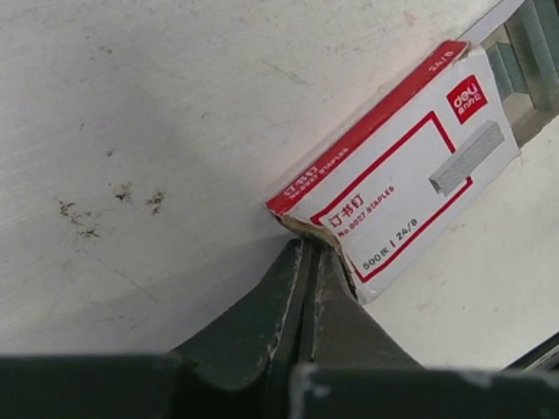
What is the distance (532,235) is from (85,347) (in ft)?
0.470

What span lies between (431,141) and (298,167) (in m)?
0.035

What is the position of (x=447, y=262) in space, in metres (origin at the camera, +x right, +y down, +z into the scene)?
(0.053, 0.017, 0.176)

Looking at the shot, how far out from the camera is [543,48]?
0.540 ft

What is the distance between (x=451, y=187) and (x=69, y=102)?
0.096m

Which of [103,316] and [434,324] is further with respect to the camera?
[434,324]

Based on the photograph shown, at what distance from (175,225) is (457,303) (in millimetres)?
99

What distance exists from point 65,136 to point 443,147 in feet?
0.298

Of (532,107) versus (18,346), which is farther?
(532,107)

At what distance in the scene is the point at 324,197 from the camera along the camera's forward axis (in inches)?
5.49

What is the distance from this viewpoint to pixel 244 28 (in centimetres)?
12.8

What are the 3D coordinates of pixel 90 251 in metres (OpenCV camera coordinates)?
(-0.042, 0.009, 0.130)

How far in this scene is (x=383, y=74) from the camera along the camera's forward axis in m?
0.146

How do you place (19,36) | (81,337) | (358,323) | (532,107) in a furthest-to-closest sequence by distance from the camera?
(532,107) > (81,337) > (19,36) > (358,323)

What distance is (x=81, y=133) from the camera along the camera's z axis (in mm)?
122

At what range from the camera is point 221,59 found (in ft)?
0.421

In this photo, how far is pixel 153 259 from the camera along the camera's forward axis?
137 millimetres

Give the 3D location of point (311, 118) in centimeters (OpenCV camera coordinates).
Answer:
(0.8, -2.3, 14.2)

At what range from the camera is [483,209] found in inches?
6.89

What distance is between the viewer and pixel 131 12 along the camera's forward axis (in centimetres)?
11.8

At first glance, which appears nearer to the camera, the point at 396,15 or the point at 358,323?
the point at 358,323

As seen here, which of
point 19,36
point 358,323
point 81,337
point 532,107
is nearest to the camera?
point 358,323
